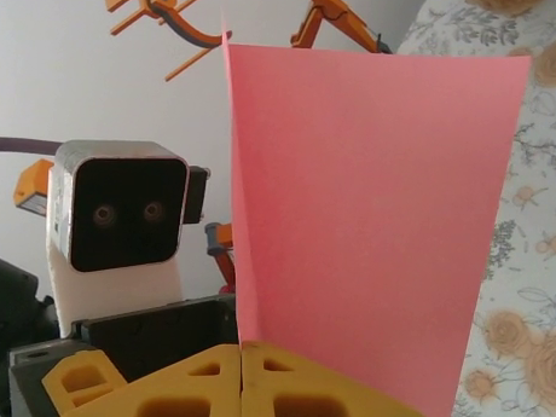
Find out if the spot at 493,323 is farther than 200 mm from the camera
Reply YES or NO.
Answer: YES
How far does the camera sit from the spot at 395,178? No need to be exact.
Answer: 112 mm
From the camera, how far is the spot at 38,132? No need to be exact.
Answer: 563 mm
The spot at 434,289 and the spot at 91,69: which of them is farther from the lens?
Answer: the spot at 91,69
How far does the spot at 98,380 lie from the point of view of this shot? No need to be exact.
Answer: 128 mm
